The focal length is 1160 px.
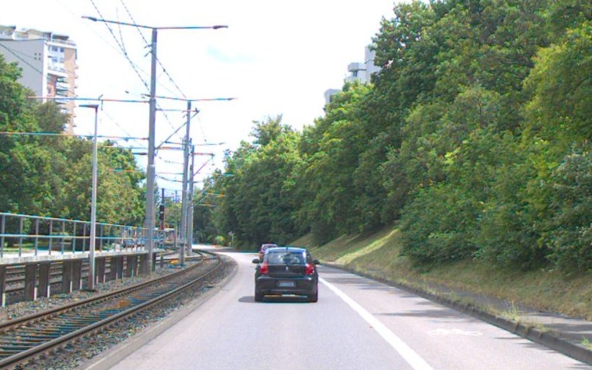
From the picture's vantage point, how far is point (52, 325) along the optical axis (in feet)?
72.0

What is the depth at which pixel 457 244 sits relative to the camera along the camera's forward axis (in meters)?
41.4

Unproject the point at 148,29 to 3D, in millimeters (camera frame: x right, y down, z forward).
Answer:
(-6647, -6665, 53388)

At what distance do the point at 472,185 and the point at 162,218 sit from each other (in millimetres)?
26657

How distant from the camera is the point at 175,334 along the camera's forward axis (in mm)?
19730

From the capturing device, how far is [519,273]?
33.3 m

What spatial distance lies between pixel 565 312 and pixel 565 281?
3.68 metres

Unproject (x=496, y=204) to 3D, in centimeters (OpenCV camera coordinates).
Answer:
(666, 61, 3825)

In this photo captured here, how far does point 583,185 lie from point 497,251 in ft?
31.0

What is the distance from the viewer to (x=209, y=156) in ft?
262

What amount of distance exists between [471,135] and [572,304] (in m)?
20.0

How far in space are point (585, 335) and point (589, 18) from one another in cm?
1291

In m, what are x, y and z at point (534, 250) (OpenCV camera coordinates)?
(6.60, 1.71, 31.85)

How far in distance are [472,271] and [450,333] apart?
1912 centimetres

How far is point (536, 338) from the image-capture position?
19.3 metres

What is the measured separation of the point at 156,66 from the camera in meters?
53.2

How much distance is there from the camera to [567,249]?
27063 millimetres

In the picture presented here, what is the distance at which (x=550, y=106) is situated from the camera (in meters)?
29.5
